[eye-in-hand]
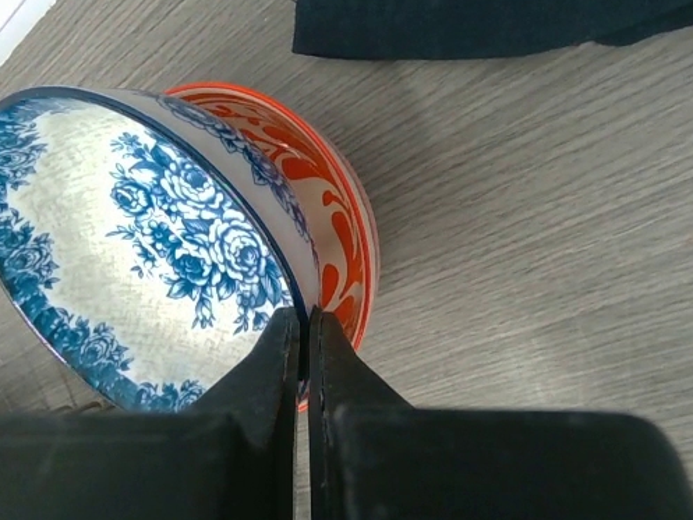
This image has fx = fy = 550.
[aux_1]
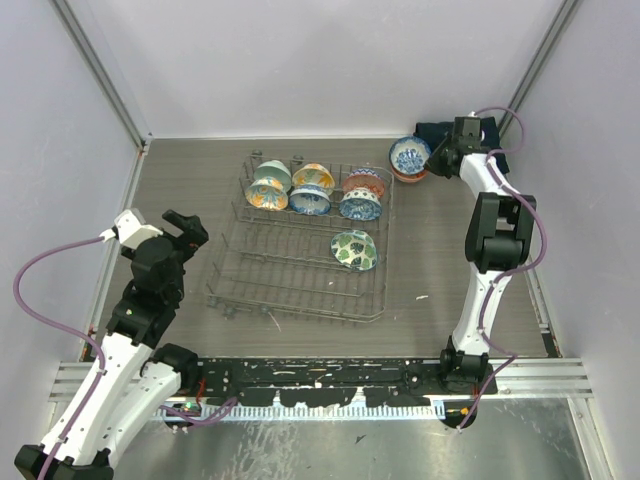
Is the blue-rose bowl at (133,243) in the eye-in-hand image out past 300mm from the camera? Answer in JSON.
{"answer": false}
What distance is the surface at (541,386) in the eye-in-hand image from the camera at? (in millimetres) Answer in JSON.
{"answer_mm": 203}
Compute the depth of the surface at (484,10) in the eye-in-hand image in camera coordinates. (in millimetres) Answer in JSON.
{"answer_mm": 171}
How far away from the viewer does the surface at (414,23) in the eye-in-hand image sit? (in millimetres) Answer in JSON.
{"answer_mm": 186}
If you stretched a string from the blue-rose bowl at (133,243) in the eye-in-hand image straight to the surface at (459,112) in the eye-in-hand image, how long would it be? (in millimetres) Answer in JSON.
{"answer_mm": 123}
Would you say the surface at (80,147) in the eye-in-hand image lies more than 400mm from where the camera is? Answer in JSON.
{"answer": false}
